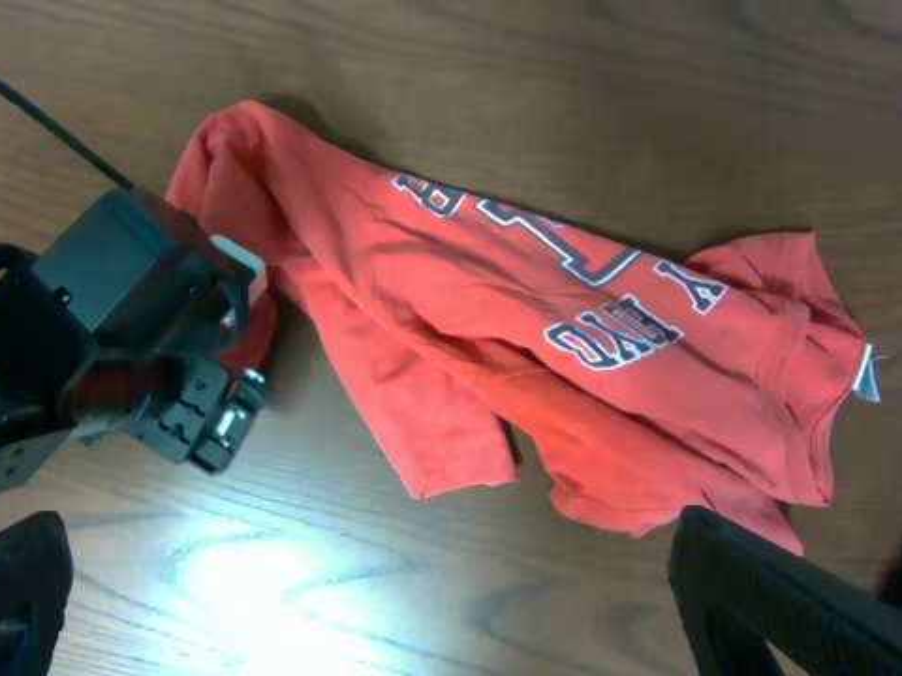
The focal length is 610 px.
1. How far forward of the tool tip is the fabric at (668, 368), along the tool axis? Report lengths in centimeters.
26.9 centimeters
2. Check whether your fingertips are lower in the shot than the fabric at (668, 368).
Yes
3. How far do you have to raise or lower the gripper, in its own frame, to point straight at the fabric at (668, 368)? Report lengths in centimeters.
Down 10.7 centimeters
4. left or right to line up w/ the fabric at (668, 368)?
Right
